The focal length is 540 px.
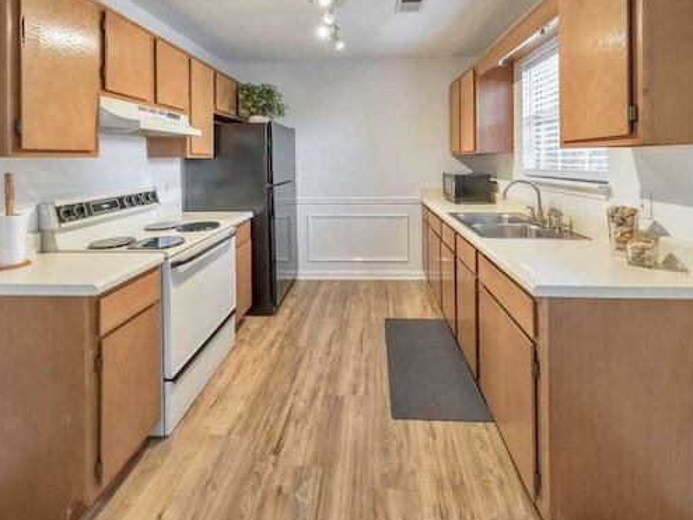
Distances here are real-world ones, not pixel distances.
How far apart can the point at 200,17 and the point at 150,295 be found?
8.25ft

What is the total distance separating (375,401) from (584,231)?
1.47 metres

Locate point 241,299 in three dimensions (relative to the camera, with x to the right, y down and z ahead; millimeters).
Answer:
(-815, 304, 4189)

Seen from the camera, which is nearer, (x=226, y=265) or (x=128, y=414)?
(x=128, y=414)

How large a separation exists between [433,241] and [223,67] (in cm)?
284

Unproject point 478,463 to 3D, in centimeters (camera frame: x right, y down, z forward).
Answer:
(56, 86, 228)

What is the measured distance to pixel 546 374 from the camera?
170 centimetres

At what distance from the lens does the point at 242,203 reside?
4.47 meters

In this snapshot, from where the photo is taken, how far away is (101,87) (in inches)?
99.0

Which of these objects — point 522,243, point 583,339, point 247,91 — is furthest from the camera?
point 247,91

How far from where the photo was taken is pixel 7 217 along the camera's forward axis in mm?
2089

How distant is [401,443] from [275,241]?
2563 millimetres

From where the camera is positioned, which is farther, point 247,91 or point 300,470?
point 247,91

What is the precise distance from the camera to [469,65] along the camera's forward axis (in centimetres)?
555

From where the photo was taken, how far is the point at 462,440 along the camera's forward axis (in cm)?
248

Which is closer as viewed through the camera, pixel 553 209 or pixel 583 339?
pixel 583 339

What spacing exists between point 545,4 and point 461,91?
2232mm

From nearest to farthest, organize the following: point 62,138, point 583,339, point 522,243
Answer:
point 583,339 → point 62,138 → point 522,243

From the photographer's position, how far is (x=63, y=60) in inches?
84.3

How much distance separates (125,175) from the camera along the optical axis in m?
3.43

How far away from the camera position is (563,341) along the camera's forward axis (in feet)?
5.54

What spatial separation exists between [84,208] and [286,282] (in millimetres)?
2521

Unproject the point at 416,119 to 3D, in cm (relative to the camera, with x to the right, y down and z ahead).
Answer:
(74, -148, 569)
